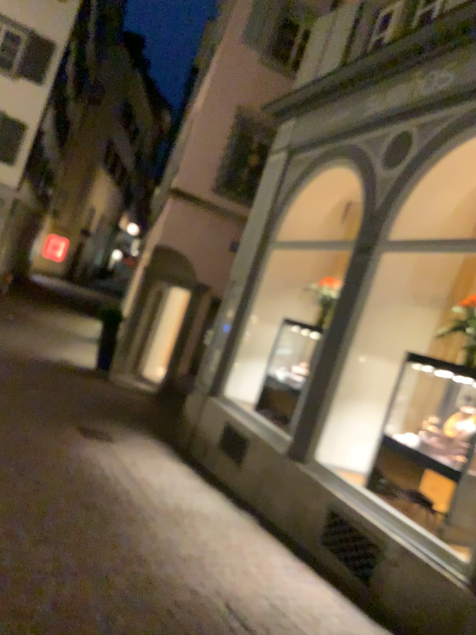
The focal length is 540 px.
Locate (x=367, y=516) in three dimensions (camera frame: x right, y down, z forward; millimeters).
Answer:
(920, 1456, 3816)

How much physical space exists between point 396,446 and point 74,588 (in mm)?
2565

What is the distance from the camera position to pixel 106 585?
2779mm

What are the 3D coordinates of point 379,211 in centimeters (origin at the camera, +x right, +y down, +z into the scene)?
(127, -89, 481)

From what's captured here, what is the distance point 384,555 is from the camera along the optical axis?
3.51 m

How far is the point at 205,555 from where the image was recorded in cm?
359

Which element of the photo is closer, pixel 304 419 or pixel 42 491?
pixel 42 491

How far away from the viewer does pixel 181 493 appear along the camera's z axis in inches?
192

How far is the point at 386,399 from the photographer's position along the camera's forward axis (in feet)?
16.1

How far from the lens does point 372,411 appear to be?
16.0 feet

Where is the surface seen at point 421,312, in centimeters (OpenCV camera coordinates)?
(165, 2, 483)

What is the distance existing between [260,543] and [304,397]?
1376 mm

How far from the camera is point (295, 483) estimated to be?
4672 millimetres

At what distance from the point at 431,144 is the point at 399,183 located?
410mm

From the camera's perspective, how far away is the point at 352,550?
3.79 m

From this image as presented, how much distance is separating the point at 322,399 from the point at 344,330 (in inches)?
25.6

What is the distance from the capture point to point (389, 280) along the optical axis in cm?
484

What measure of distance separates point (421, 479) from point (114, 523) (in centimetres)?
236

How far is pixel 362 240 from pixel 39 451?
342 cm
